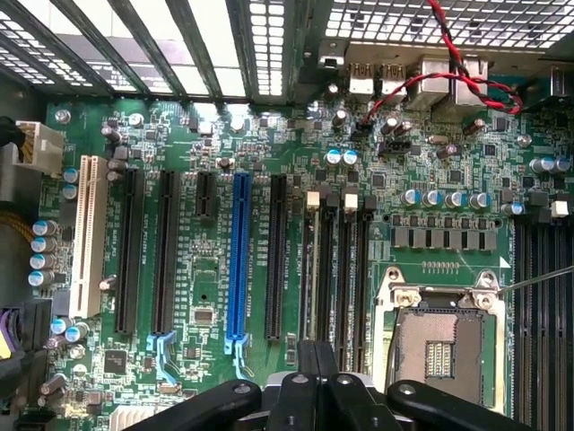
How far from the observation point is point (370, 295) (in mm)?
201

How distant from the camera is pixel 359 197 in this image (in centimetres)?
20.4

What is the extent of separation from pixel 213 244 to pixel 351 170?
9.0cm

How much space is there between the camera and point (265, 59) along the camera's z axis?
155mm

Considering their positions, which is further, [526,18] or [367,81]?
[367,81]

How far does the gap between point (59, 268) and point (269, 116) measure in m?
0.146

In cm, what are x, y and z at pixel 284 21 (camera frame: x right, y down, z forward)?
(-0.1, -7.1, 12.6)

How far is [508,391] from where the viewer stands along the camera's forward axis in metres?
0.200

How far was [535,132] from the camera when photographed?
210 millimetres

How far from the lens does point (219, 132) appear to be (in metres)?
0.205

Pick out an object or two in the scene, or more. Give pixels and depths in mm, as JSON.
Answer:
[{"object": "open CPU socket", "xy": [440, 337], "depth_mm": 200}, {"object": "ram", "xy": [314, 270], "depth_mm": 200}]

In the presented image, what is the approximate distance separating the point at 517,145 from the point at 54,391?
0.972ft

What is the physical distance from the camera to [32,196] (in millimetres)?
197

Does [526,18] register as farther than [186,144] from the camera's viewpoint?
No

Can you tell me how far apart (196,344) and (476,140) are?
0.660ft

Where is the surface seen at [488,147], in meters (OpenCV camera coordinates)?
(0.120, -0.043, 0.208)

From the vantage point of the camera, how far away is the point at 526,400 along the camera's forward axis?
20.0cm

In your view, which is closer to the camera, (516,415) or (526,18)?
(526,18)
